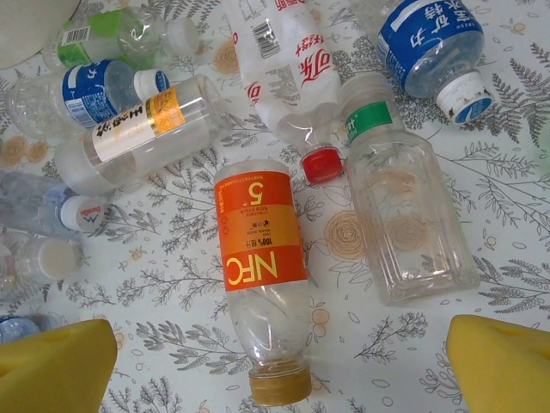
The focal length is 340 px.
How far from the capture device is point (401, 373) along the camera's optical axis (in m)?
0.224

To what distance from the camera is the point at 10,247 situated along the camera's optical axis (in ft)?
1.102

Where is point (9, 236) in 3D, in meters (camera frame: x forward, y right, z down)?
(0.346, -0.280, 0.031)

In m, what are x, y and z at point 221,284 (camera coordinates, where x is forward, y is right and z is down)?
(0.277, -0.046, 0.065)

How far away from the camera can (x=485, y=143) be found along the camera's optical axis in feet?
0.822

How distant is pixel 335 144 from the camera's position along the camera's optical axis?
285mm

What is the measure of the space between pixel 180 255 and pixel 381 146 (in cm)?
19.1

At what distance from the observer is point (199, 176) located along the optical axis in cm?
31.3

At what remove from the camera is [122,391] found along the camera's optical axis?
27.5cm

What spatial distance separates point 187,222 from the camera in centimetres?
30.3

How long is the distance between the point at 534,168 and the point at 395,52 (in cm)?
12.9

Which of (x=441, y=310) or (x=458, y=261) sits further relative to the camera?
(x=441, y=310)

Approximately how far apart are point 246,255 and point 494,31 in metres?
0.272

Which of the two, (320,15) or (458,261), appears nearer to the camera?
(458,261)

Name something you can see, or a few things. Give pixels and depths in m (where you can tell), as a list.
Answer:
- blue-labelled bottle [430,43]: 0.222 m
- orange-labelled bottle [262,249]: 0.210 m
- square clear bottle [404,206]

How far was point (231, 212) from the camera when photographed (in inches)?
8.67

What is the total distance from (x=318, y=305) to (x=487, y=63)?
0.236 meters

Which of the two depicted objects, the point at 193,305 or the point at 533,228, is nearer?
the point at 533,228
